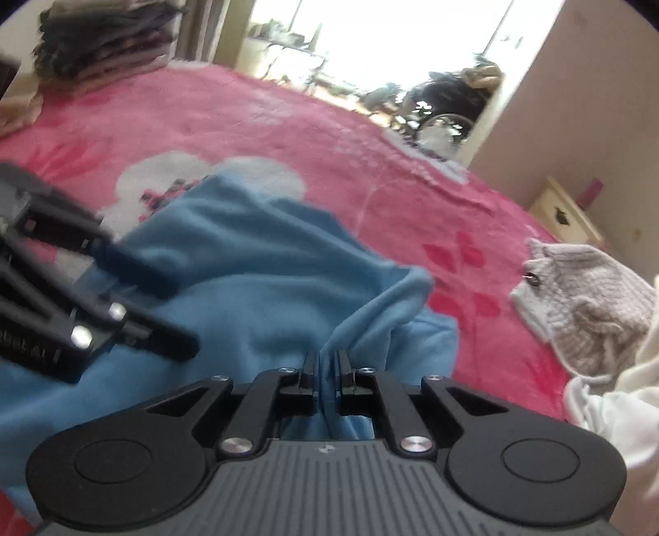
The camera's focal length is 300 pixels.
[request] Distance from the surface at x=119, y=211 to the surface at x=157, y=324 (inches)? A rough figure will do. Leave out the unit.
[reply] 6
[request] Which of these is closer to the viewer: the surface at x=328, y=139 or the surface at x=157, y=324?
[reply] surface at x=157, y=324
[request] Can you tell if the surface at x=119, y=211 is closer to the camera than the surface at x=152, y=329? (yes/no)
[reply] No.
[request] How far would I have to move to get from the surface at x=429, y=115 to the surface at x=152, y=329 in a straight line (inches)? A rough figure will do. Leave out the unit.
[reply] 81
